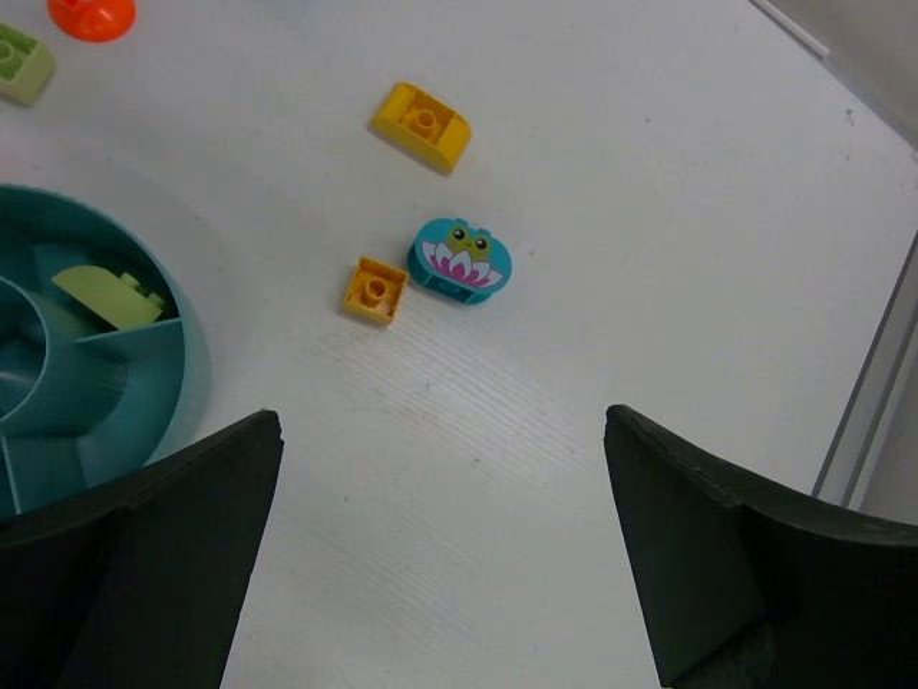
quick check: the lime green brick at (26, 63) left or right of the tool tip
left
How far are the pincers' tips from the orange disc? Roughly is fine.
359mm
By how much should the gripper move forward to bring its tips level with the lime green brick at (26, 63)? Roughly is fine.
239mm
